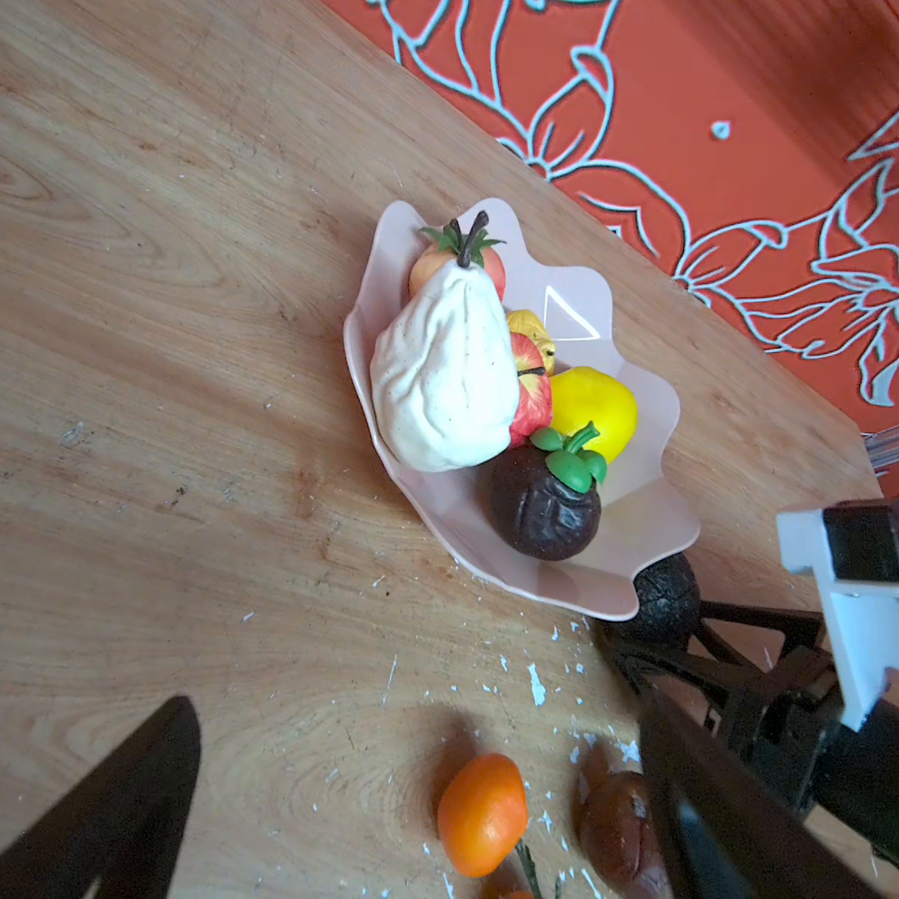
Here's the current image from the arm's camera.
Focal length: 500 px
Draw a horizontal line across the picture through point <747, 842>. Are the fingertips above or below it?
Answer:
In the picture, the fingertips are above point <747, 842>.
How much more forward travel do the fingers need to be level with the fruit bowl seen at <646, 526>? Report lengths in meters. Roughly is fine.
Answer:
0.19 m in the pointing direction.
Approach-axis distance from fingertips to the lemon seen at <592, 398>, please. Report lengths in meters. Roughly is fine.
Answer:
Roughly 0.22 m.
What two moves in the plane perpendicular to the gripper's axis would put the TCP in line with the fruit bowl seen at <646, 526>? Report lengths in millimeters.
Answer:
It's 144 mm right and 99 mm down in the gripper's frame.
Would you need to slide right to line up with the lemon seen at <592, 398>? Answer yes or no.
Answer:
Yes.
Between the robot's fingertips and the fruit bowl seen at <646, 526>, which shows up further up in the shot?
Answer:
In the shot, the fruit bowl seen at <646, 526> appears further up.
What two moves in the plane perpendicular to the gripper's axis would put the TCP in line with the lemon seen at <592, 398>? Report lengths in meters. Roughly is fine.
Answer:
The sideways and vertical offset from the gripper's axis to the lemon seen at <592, 398> is 0.11 m right and 0.03 m down.
